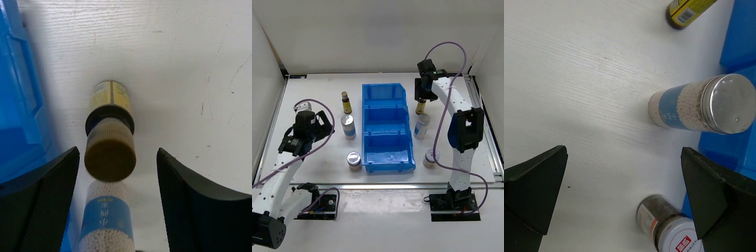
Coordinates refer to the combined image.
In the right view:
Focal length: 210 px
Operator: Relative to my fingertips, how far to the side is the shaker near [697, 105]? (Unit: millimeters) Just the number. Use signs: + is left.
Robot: -71
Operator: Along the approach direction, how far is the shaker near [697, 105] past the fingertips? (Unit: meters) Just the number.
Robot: 0.06
